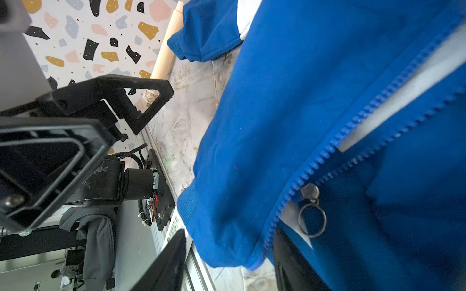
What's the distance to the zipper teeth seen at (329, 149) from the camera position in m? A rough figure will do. about 0.09 m
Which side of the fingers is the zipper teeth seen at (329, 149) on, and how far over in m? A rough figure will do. right 0.05 m
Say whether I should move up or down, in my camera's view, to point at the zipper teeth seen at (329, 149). up
